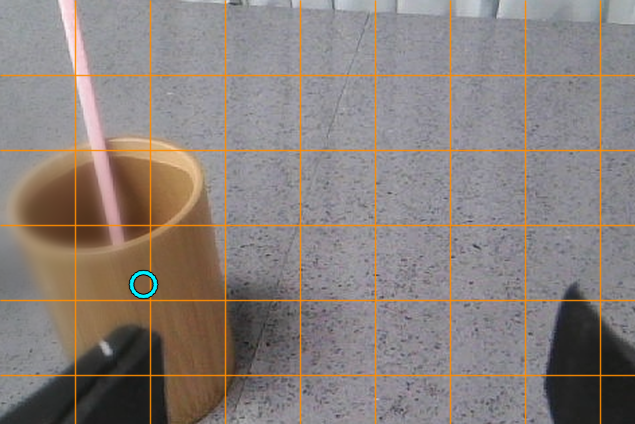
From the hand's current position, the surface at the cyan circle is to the left.
